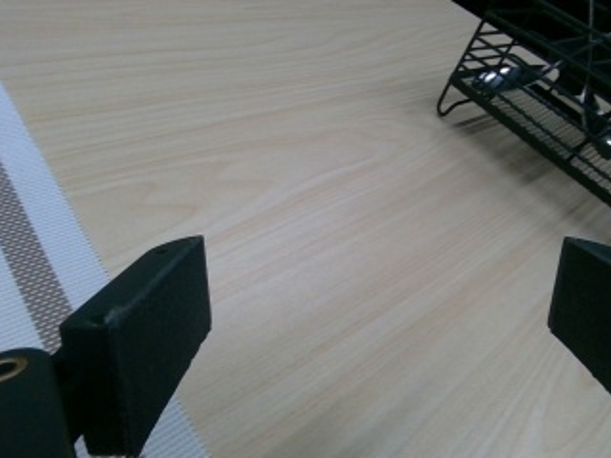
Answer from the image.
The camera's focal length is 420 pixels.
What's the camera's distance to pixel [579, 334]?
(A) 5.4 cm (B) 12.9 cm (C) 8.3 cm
C
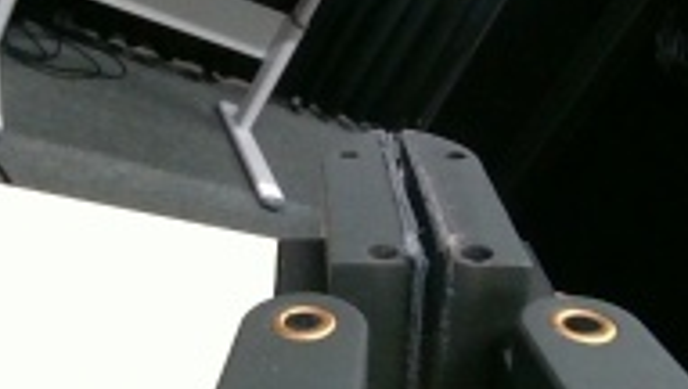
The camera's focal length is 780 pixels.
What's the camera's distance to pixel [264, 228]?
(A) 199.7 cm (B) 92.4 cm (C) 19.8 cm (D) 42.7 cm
A
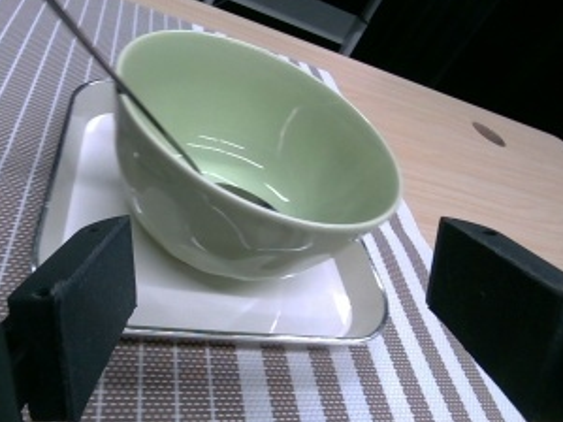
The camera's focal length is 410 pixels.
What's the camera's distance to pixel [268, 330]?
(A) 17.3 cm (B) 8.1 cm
A
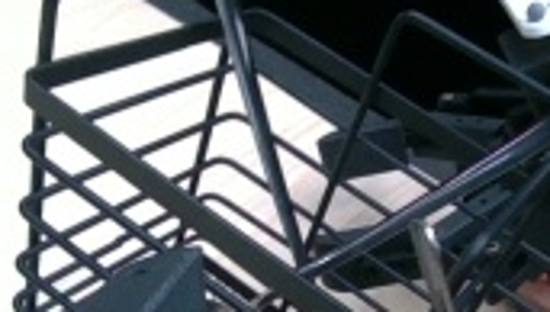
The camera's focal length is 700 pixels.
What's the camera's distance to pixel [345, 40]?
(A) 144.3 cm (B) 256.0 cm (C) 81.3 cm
A
